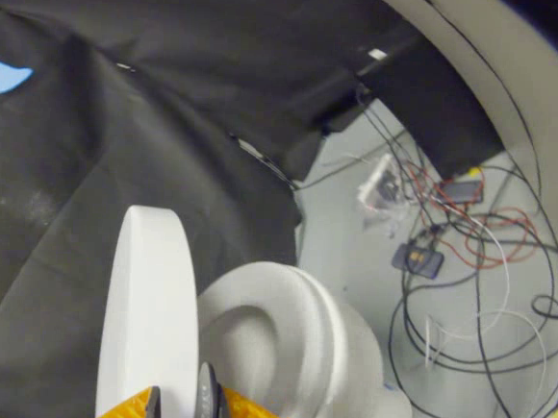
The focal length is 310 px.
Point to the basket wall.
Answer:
I'd need a view that shows the basket wall, and this one doesn't.
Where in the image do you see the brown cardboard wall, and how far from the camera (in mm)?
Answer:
This image doesn't seem to have a brown cardboard wall in it.
Can you see the floor? Yes or no?
Answer:
Yes
What's the distance from my viewpoint to the spot at pixel [54, 159] in mm?
Answer:
Depth: 617 millimeters.
